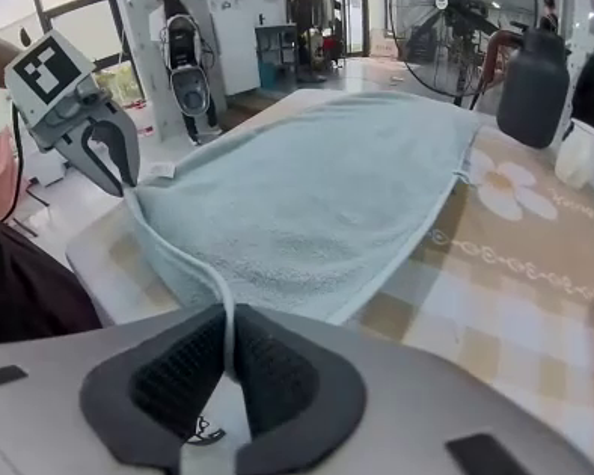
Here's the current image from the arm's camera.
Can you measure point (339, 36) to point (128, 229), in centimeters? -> 454.6 cm
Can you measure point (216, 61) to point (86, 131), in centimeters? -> 271.0 cm
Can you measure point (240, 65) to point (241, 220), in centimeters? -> 290.8 cm
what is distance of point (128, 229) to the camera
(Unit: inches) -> 8.2 in
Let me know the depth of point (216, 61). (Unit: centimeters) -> 199.9 cm
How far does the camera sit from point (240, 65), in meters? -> 2.200 m
